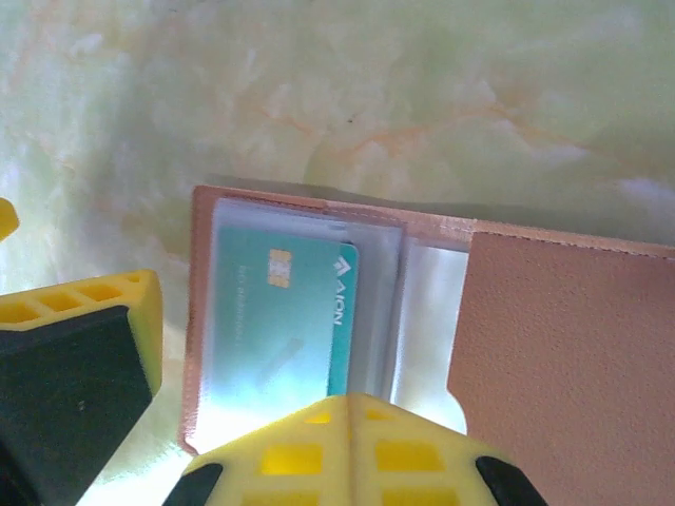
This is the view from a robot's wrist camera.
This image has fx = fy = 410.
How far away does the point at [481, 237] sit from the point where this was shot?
100 millimetres
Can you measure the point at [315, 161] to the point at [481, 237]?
56 millimetres
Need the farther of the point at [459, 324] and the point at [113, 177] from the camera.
The point at [113, 177]
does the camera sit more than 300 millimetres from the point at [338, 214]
No
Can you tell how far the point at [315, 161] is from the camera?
128 millimetres
